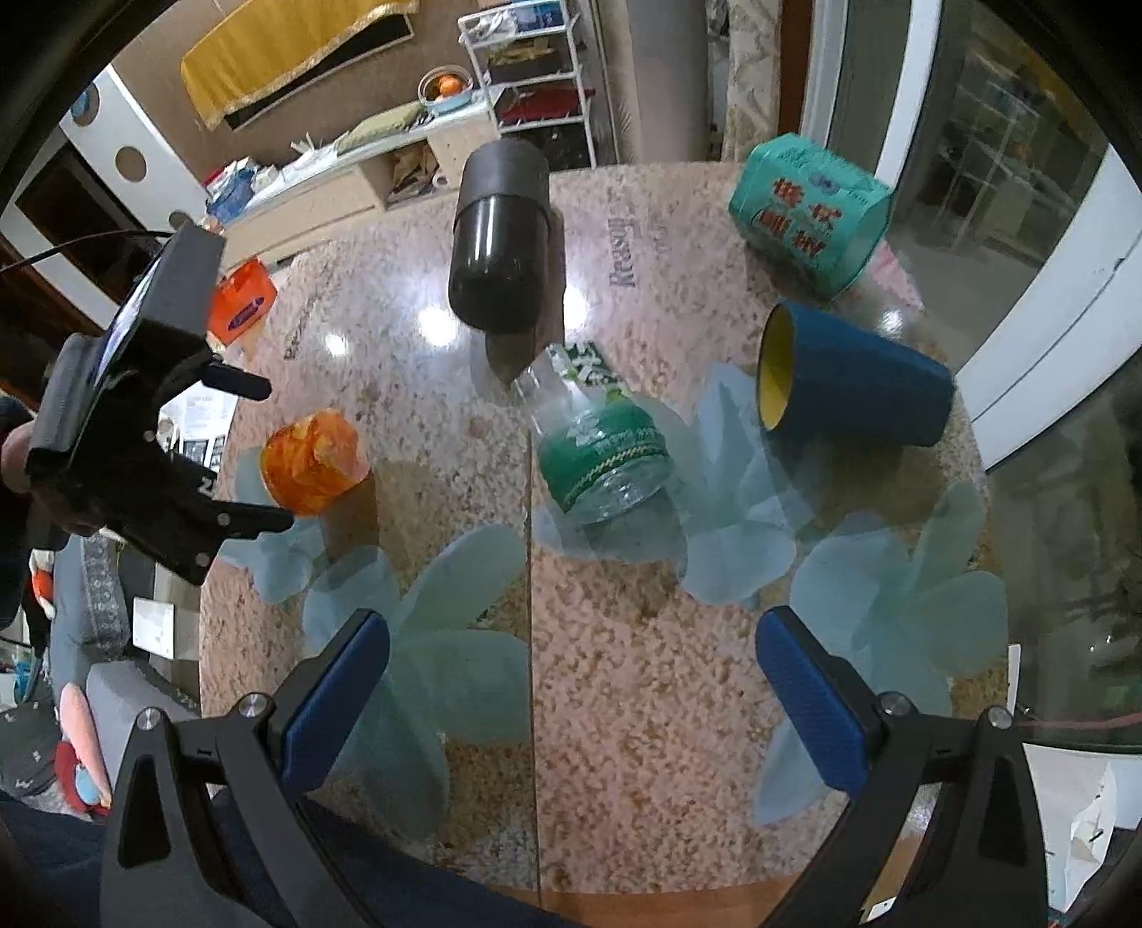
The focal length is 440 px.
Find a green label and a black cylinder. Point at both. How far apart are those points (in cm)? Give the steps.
Green label: pixel (620, 433), depth ≈ 19.6 cm
Black cylinder: pixel (497, 281), depth ≈ 25.2 cm
Gap across the image ≈ 12.5 cm
Depth gap = 25.2 - 19.6 = 5.6 cm
Total distance = sqrt(gap across the image^2 + depth gap^2) = sqrt(12.5^2 + 5.6^2) = 13.7 cm
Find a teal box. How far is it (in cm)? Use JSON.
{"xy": [803, 204], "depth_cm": 20.9}
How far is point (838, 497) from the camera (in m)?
0.23
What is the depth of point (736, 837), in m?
0.17
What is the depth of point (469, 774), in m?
0.21
